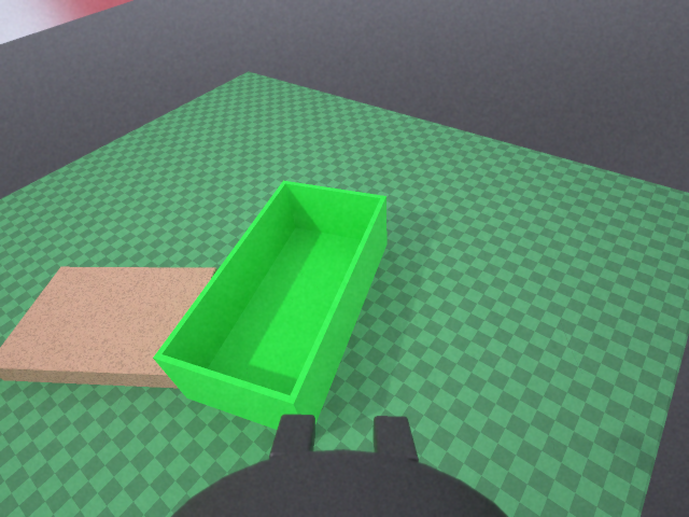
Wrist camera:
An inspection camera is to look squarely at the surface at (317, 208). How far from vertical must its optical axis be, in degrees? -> ~90 degrees.
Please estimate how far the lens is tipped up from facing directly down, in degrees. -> ~43 degrees.
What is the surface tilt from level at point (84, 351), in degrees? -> ~0 degrees.
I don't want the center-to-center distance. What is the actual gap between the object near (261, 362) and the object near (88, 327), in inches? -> ~0.3 inches.
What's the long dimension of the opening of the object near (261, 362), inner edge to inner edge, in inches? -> ~7.6 inches.
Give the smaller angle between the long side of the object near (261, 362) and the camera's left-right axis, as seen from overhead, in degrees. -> ~70 degrees.
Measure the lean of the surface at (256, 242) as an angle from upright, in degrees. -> ~0 degrees.
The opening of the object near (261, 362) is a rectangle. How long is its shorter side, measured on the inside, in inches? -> ~3.8 inches.
